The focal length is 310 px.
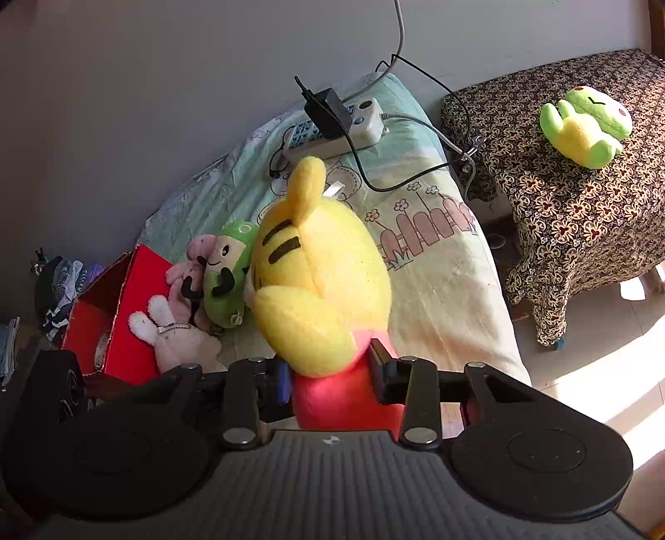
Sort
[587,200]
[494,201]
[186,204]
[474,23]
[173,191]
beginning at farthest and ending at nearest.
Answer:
1. [494,201]
2. [173,191]
3. [186,204]
4. [474,23]
5. [587,200]

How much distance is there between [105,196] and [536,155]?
106.5 cm

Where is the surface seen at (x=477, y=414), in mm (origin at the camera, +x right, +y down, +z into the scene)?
(35, 35, 63)

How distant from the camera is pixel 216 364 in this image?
1.101 ft

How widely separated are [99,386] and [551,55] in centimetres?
112.3

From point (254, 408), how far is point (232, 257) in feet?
0.989

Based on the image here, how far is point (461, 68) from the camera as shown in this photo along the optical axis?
0.545 m

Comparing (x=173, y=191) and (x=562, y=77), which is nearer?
(x=562, y=77)

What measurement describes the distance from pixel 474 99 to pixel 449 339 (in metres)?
0.569

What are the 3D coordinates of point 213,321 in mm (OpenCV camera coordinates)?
(-147, 63, 359)

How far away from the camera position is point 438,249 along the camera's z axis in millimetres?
290

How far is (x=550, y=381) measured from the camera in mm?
710

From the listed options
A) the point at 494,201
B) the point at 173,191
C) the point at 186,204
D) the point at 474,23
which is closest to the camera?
the point at 474,23

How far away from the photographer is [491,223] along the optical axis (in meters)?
0.954

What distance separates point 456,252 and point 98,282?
0.556m

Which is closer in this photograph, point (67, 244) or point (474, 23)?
point (474, 23)

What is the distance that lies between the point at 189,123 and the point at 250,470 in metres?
0.748

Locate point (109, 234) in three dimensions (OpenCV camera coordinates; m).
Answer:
(-0.756, -0.120, 0.848)

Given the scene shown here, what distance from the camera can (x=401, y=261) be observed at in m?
0.305

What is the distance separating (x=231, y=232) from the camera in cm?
36.0

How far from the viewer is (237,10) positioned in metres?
0.417

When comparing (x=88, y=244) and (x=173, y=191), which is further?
(x=88, y=244)

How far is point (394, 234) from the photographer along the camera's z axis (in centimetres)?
32.6
